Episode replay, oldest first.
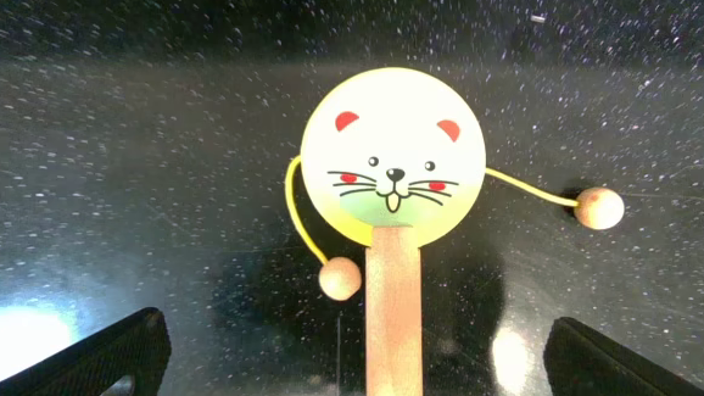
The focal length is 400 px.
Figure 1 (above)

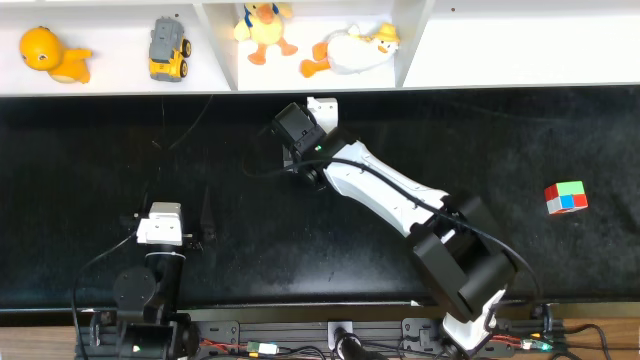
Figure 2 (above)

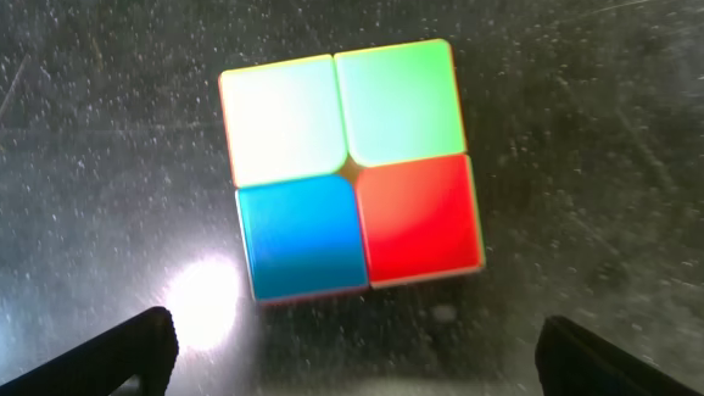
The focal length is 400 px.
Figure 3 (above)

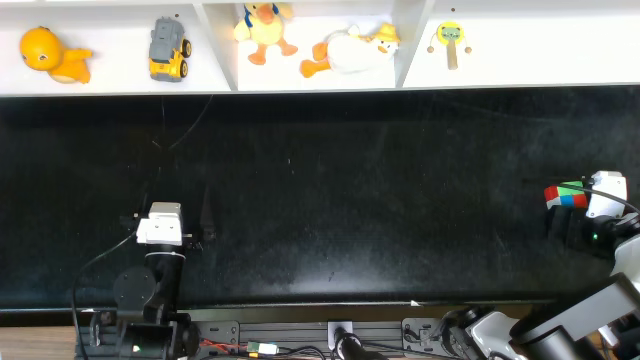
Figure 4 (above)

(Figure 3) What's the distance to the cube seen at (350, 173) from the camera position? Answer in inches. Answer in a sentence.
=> Along the camera's viewing axis, the cube seen at (350, 173) is 3.2 inches out.
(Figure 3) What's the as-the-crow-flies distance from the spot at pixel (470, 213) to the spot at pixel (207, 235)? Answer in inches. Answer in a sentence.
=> The direct distance between the spot at pixel (470, 213) and the spot at pixel (207, 235) works out to 3.5 inches.
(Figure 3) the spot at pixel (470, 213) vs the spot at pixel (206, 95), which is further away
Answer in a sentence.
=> For the spot at pixel (470, 213) versus the spot at pixel (206, 95), the deeper object is the spot at pixel (206, 95).
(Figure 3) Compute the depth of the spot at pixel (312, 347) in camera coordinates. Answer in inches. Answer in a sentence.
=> The z-distance from the camera to the spot at pixel (312, 347) is 5.2 inches.
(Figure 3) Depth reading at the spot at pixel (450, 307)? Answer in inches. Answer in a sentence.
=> The distance between the lens and the spot at pixel (450, 307) is 5.2 inches.
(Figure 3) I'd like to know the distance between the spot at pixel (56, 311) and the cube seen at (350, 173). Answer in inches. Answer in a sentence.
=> Going straight from the spot at pixel (56, 311) to the cube seen at (350, 173) covers 4.7 inches.
